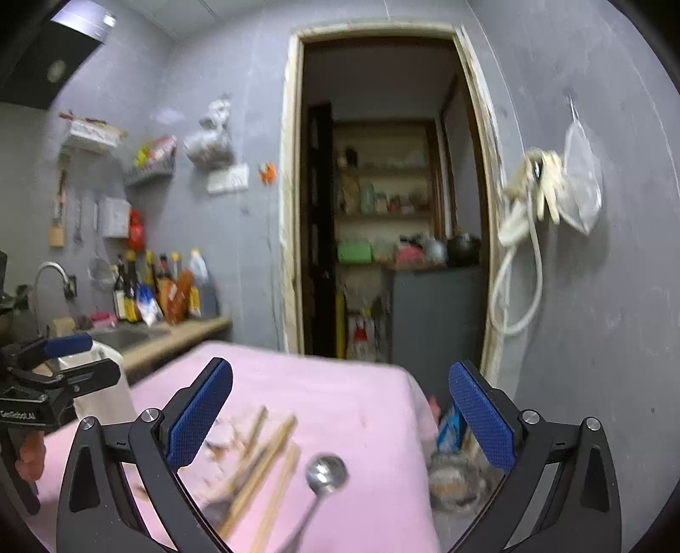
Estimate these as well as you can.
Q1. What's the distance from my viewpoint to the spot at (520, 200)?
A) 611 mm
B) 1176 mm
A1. A) 611 mm

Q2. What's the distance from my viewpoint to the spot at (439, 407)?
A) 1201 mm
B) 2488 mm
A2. A) 1201 mm

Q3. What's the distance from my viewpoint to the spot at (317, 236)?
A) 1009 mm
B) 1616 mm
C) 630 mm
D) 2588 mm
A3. B) 1616 mm

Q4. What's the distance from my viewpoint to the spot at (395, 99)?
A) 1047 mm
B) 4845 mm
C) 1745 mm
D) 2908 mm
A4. C) 1745 mm

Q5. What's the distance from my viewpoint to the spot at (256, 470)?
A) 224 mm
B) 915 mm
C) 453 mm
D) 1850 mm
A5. A) 224 mm

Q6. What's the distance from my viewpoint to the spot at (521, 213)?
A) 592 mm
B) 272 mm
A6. A) 592 mm

